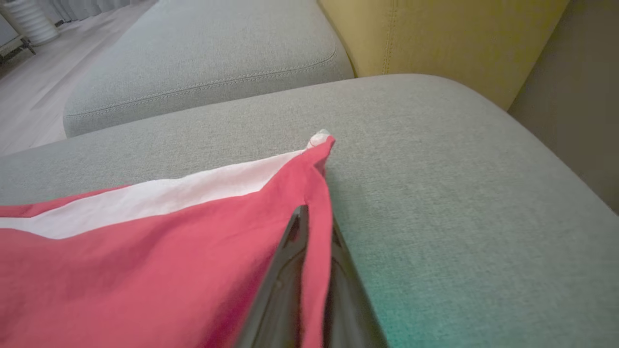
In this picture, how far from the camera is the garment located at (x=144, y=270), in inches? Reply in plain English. The garment located at (x=144, y=270) is at a depth of 4.9 inches.
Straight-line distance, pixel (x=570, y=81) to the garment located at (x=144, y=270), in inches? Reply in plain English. Measured point to point, pixel (x=570, y=81) and the garment located at (x=144, y=270) are 24.1 inches apart.
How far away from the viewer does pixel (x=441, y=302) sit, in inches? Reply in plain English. Along the camera's viewing axis, pixel (x=441, y=302) is 4.8 inches out.
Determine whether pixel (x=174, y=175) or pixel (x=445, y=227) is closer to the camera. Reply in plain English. From the camera's viewpoint, the closer of pixel (x=174, y=175) and pixel (x=445, y=227) is pixel (x=445, y=227).
